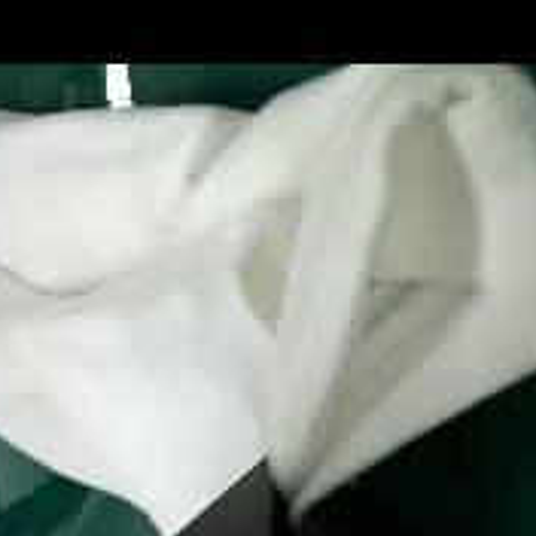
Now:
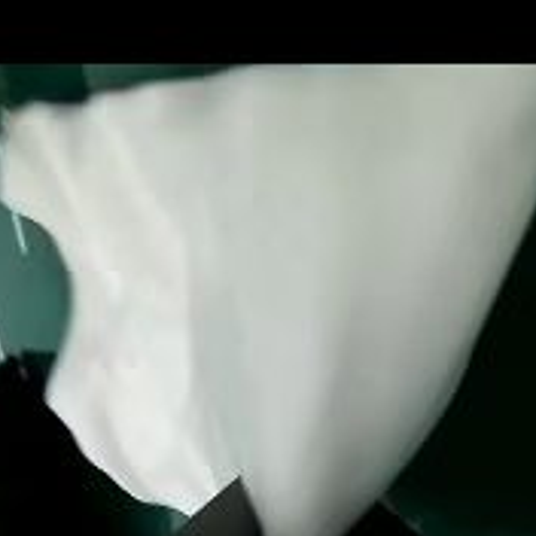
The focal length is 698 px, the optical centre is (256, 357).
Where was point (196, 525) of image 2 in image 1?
on the gripper
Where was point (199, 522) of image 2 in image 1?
on the gripper
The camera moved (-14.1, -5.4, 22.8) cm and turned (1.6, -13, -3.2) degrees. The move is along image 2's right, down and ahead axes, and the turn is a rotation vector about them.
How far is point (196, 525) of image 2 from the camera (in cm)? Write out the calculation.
In image 1: it moves with the camera, so can't triangulate
Depth ≈ 12.5 cm
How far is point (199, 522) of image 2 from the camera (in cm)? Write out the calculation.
In image 1: it moves with the camera, so can't triangulate
Depth ≈ 12.6 cm
